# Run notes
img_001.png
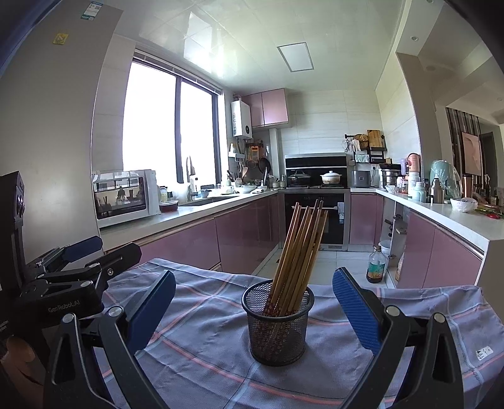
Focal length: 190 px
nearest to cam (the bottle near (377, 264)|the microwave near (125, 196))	microwave
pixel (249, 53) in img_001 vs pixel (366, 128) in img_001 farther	pixel (366, 128) in img_001
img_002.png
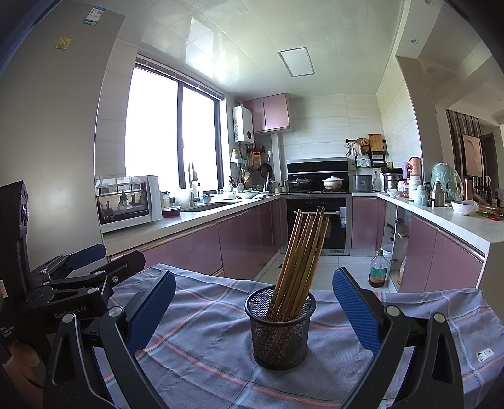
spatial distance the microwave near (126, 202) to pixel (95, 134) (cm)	58
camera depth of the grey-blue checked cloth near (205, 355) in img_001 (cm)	22
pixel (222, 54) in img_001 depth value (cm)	144
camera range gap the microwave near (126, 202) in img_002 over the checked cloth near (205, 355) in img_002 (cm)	55
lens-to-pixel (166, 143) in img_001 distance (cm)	160
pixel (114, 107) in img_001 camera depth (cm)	92
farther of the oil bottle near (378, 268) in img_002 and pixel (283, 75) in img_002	pixel (283, 75) in img_002
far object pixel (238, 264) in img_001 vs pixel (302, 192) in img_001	pixel (302, 192) in img_001
